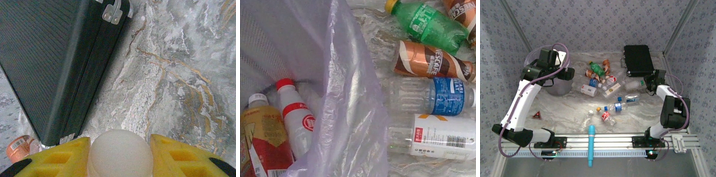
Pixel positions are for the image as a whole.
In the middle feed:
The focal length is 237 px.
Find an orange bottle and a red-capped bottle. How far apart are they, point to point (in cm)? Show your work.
Orange bottle: at (262, 144), depth: about 33.0 cm
Red-capped bottle: at (298, 123), depth: about 37.1 cm
Difference in the image plane: about 4.7 cm
Depth difference = 37.1 - 33.0 = 4.1 cm
Straight-line distance = sqrt(difference in the image plane^2 + depth difference^2) = sqrt(4.7^2 + 4.1^2) = 6.2 cm
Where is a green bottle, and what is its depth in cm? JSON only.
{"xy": [431, 21], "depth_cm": 41.1}
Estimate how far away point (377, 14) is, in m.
0.486
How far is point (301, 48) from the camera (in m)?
0.318
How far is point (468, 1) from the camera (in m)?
0.422
